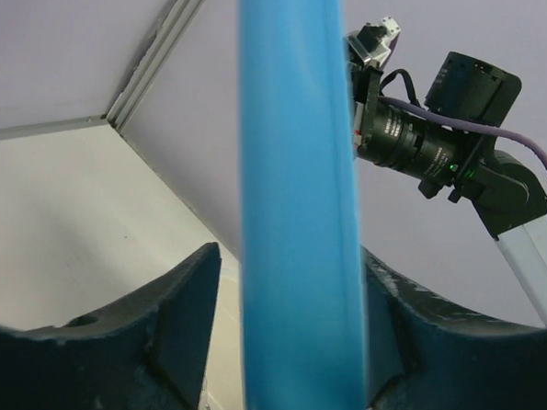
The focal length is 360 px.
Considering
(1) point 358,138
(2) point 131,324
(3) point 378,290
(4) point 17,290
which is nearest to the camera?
(2) point 131,324

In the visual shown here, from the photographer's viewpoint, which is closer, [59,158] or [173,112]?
[59,158]

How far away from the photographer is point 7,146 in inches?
23.25

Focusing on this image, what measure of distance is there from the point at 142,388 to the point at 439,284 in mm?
737

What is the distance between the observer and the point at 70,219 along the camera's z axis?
0.579 meters

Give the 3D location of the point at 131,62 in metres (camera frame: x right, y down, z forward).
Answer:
(-0.300, -0.301, 0.759)

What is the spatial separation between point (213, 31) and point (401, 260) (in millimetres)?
592

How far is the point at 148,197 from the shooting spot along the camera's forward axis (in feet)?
2.392

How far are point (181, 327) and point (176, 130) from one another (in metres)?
0.781

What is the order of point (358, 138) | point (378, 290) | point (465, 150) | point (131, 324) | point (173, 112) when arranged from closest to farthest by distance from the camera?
point (131, 324)
point (378, 290)
point (358, 138)
point (465, 150)
point (173, 112)

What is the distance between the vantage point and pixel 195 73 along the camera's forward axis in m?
0.755

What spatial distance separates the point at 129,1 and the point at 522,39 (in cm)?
65.3

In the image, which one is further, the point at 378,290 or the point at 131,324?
the point at 378,290

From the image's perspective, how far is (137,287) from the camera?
1.905 ft

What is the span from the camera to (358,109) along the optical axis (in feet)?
1.027

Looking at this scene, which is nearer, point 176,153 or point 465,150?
point 465,150

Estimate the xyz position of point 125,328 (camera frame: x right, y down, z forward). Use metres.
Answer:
(-0.027, 0.023, 0.067)

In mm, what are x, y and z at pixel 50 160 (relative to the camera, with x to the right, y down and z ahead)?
(-386, -77, 628)

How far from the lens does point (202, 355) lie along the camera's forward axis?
0.347 feet

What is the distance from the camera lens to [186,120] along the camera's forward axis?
79.9 cm

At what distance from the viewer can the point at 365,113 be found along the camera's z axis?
310mm

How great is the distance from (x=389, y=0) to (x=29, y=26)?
55.6 centimetres

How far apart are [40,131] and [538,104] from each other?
86.0 centimetres
